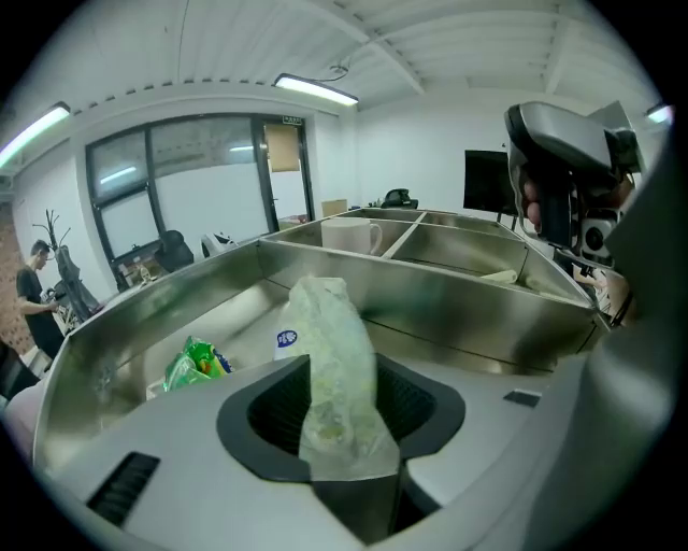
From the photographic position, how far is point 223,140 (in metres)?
1.866

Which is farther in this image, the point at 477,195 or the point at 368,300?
the point at 477,195

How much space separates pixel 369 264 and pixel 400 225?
0.691 feet

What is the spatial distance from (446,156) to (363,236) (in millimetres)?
3392

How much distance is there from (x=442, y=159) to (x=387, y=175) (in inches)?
47.30

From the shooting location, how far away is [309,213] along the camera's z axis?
140.22 inches

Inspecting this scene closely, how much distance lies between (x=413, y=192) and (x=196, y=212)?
3.968 metres

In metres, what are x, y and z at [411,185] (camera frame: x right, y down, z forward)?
(1.400, -1.807, 2.968)

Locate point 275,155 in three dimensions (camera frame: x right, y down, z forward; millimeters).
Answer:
(-1299, -2278, 2605)

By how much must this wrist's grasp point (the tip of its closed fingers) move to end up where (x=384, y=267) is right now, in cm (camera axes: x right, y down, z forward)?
(3.5, -6.0, 5.7)

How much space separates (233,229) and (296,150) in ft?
6.831

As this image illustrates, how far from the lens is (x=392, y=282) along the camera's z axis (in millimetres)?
168

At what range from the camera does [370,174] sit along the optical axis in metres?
3.445

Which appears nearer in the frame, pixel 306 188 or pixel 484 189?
pixel 484 189

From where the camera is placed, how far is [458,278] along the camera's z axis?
0.129m

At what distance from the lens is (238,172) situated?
7.379ft

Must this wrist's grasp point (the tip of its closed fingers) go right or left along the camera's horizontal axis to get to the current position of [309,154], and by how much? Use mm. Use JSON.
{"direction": "left", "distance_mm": 760}

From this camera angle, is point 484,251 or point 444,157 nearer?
point 484,251

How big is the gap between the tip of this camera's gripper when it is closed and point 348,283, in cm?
10.0

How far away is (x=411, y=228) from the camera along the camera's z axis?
0.866 ft

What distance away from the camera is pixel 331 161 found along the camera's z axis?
3304 millimetres

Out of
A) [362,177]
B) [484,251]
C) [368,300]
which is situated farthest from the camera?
[362,177]

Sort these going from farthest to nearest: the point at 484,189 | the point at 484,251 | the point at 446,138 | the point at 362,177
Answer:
the point at 362,177 → the point at 446,138 → the point at 484,189 → the point at 484,251

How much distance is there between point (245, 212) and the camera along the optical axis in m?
2.552

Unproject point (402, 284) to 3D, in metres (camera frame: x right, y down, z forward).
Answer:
(0.062, 0.012, 0.163)

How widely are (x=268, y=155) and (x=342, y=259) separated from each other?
11.443ft
